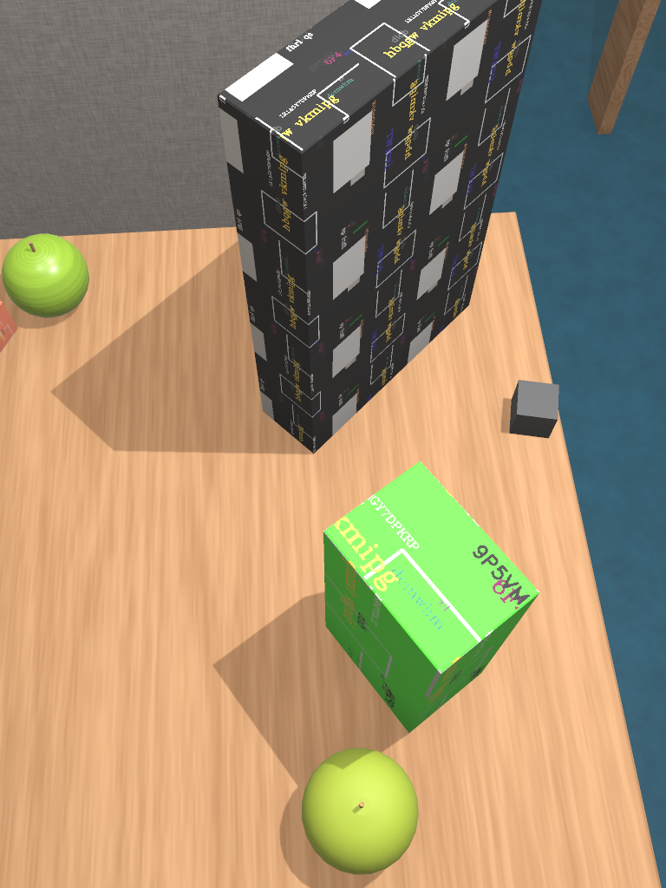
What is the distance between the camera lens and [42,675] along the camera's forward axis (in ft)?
1.878

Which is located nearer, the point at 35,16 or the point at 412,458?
the point at 412,458

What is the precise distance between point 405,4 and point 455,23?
1.08 inches

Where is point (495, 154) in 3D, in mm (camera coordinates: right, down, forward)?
(103, -184, 548)

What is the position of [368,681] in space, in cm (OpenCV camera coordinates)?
(2.4, 15.6, 56.8)

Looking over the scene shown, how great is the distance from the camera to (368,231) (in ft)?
1.568

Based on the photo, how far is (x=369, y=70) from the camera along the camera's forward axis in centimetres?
40.2

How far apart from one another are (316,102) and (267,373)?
23.5 cm

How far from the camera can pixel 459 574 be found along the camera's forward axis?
416 millimetres

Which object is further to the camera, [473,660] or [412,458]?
[412,458]

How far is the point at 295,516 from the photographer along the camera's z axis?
624 mm

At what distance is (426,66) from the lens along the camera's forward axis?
41.3 centimetres

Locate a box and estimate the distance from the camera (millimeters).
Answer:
[368, 192], 449 millimeters

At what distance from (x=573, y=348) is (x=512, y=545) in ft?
4.233

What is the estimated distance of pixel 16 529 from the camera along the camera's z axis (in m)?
0.619

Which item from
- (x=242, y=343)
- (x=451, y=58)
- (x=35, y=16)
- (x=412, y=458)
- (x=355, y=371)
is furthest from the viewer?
(x=35, y=16)

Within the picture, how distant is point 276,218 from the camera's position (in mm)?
436

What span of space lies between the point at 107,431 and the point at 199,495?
90 millimetres
